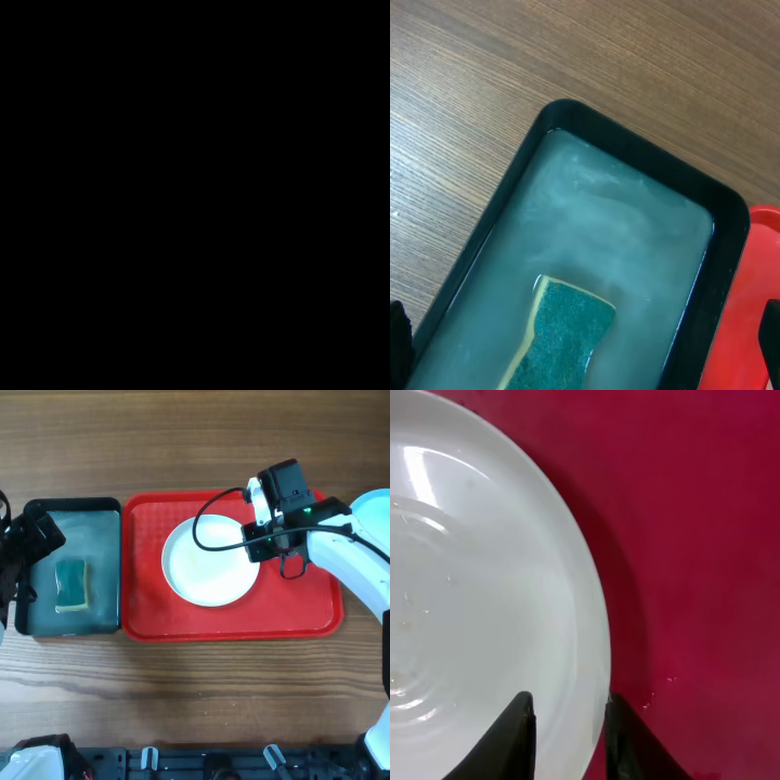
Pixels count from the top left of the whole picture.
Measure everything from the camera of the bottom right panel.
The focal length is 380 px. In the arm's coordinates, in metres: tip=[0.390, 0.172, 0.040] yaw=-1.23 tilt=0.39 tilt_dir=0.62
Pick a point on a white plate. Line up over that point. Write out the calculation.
White plate: at (401, 539)
Where the gripper would land: (583, 662)
Error right in the picture ≈ -0.071 m
Error up in the picture ≈ 0.045 m
Picture right, in the arm's axes = (cos(yaw), sin(yaw)) = (cos(-1.23), sin(-1.23)) = (0.334, -0.942)
Picture up, in the arm's axes = (-sin(yaw), cos(yaw)) = (0.942, 0.334)
Move = error right * picture right + error up * picture up = -0.071 * (0.334, -0.942) + 0.045 * (0.942, 0.334) = (0.019, 0.082) m
Goal = tip + move = (0.390, 0.172) + (0.019, 0.082) = (0.409, 0.254) m
Distance to move = sqrt(0.019^2 + 0.082^2) = 0.084 m
Lined up already (within 0.02 m)? 0.084 >= 0.02, so no
